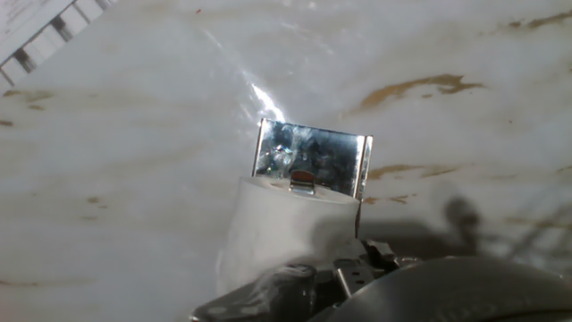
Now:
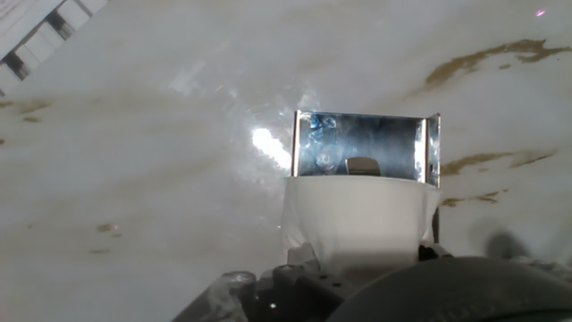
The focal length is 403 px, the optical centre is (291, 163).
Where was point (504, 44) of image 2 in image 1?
[428, 77]
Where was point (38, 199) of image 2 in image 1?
[41, 173]
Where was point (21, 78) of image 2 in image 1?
[28, 71]
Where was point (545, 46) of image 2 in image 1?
[462, 81]
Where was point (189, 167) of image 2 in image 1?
[166, 157]
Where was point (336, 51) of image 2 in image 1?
[292, 71]
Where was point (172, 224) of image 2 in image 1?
[149, 202]
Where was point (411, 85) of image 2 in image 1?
[350, 105]
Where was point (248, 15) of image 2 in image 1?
[222, 34]
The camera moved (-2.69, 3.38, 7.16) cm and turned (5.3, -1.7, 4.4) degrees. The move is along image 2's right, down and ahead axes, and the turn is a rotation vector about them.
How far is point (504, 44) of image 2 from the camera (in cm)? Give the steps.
In image 1: (428, 77)
Lens distortion: small
Without the rotation = (428, 77) rotated by (-5.3, 1.7, -4.4) degrees = (434, 104)
Disparity in x = 434 - 504 = -70 px
Pixels from centre = 434 - 291 = 143 px
Depth = (focal length × move right - pixels from centre × move ahead) / disparity = (403 × (-2.69) - 143 × 7.16) / (-70) = (-1084.07 - 1023.88) / (-70) = -2107.95 / (-70) = 30.1 cm
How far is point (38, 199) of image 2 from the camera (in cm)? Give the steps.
In image 1: (41, 173)
Lens distortion: small
Without the rotation = (41, 173) rotated by (-5.3, 1.7, -4.4) degrees = (58, 229)
Disparity in y = 229 - 199 = 30 px
Pixels from centre = 229 - 163 = 66 px
Depth = (focal length × move down - pixels from centre × move ahead) / disparity = (403 × 3.38 - 66 × 7.16) / 30 = (1362.14 - 472.56) / 30 = 889.58 / 30 = 29.7 cm
